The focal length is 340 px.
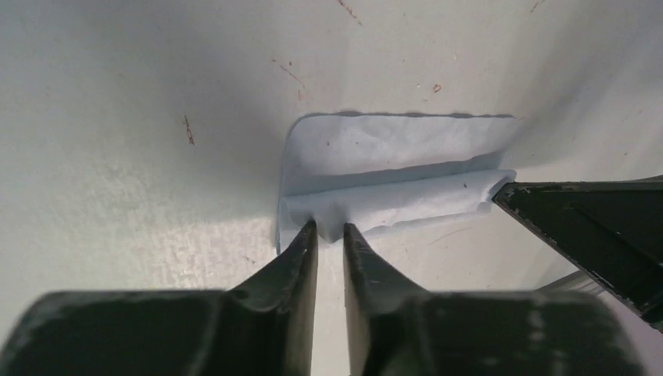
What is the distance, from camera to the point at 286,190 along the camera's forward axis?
0.144m

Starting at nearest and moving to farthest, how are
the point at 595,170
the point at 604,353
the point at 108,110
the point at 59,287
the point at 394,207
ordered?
the point at 604,353 → the point at 108,110 → the point at 59,287 → the point at 394,207 → the point at 595,170

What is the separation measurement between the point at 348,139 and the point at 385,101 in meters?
0.022

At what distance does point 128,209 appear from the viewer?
11.7 centimetres

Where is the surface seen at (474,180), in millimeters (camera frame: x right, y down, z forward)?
(82, -5, 193)

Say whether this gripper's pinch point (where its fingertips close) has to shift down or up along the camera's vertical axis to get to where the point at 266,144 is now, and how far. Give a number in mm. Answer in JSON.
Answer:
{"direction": "up", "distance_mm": 35}

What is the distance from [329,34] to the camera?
115 mm

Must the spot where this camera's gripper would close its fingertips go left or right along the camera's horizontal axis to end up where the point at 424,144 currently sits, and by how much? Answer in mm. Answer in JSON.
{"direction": "right", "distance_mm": 47}

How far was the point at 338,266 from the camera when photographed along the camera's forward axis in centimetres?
19.1

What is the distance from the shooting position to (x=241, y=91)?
0.369ft

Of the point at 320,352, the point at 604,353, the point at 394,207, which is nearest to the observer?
the point at 604,353

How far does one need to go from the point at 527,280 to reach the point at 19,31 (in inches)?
16.54

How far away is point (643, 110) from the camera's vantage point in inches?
10.14

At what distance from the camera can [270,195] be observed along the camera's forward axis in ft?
0.466

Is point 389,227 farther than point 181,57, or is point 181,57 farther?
point 389,227

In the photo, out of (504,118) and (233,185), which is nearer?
(233,185)

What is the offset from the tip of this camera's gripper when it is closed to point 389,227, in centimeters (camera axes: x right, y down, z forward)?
(3.3, 0.4, 3.9)

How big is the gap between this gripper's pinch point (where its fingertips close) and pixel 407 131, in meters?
0.058

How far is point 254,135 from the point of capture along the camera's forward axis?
0.405 feet

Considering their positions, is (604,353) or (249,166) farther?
(249,166)

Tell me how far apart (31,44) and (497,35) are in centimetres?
16.6

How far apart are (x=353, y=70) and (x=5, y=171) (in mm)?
113

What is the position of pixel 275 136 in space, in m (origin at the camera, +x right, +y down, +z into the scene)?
(-0.022, -0.020, 0.127)

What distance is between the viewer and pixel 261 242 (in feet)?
0.507

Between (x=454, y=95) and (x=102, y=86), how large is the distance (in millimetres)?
139

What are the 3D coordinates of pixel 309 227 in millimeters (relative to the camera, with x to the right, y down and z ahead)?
(-10, 15, 135)
